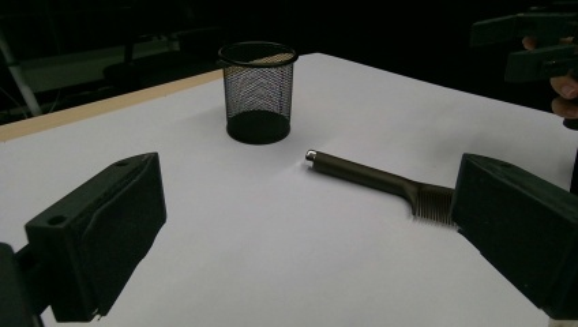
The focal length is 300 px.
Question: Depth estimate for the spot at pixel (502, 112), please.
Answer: Maybe 47.4 centimetres.

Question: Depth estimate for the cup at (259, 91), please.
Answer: Maybe 32.0 centimetres.

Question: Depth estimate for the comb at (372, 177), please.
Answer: Maybe 29.5 centimetres.

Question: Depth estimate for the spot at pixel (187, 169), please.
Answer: Maybe 31.3 centimetres.

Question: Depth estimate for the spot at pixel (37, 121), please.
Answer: Maybe 41.4 centimetres.

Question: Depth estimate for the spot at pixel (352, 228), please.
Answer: Maybe 25.7 centimetres.

